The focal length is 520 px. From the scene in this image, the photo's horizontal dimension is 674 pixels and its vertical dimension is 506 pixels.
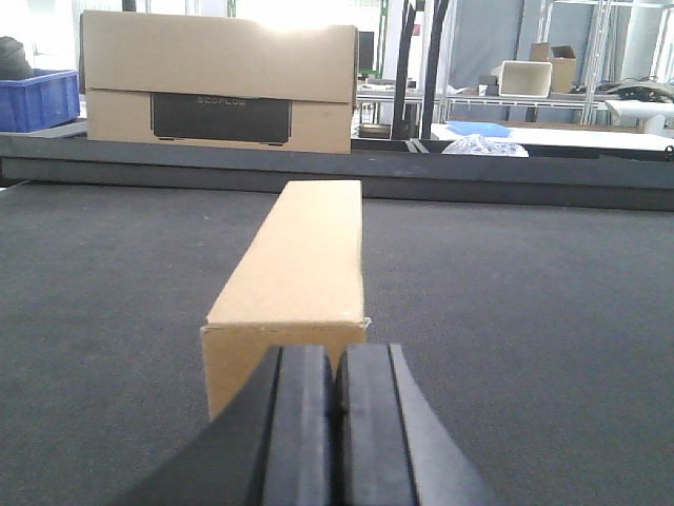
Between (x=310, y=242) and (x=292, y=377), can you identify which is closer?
(x=292, y=377)

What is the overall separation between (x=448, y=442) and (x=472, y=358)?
0.373m

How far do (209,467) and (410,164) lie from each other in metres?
0.870

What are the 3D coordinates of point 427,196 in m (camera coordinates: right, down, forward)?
(0.182, -0.065, 0.934)

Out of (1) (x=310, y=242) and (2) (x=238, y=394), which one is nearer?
(2) (x=238, y=394)

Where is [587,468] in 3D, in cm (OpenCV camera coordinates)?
(16.1, 14.5, 32.2)

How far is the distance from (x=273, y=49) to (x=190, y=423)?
699 millimetres

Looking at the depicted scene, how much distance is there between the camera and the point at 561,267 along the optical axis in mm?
651

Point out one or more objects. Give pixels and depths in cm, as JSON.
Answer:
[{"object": "blue bin", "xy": [37, 100], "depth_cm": 155.0}, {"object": "package", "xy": [300, 265], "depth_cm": 21.5}]

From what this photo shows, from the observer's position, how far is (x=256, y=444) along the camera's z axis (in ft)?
0.266

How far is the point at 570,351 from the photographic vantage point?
17.96 inches

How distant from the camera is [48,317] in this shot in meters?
0.469

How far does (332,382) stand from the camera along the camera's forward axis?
4.03 inches

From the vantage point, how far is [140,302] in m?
0.505

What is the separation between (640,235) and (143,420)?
2.462 feet

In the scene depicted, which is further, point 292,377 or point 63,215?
point 63,215

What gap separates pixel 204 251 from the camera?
63.8 cm

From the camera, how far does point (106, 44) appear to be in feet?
2.857
